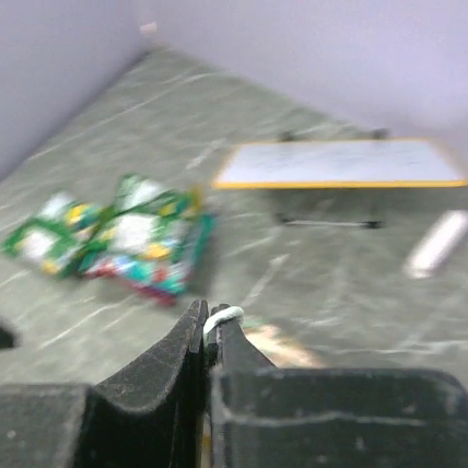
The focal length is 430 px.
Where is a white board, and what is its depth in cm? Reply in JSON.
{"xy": [400, 163], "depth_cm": 54.6}
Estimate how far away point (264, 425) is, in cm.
3.8
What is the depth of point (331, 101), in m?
0.729
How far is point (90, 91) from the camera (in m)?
0.859
